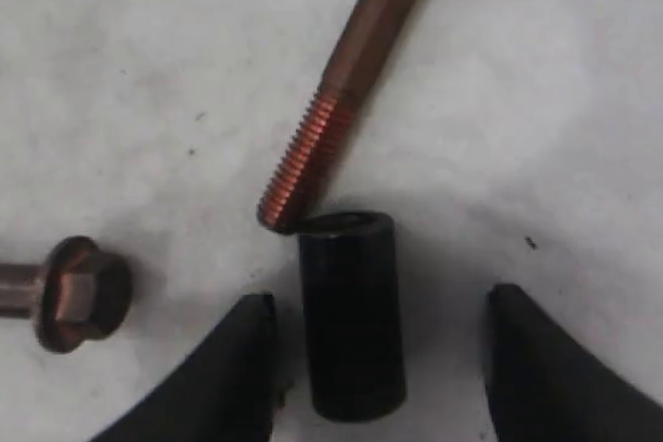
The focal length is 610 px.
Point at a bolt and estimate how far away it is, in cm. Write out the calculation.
Location: (76, 296)
Endpoints: (44, 262), (69, 351)
Span in the image = √((69 − 44)² + (351 − 262)²) = 92 px
True span ≈ 1.8 cm
Depth = focal length × true span / span in the image = 610 × 1.8 / 92 = 11.9 cm
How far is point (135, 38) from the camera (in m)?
0.125
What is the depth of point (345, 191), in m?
0.131
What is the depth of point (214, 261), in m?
0.131
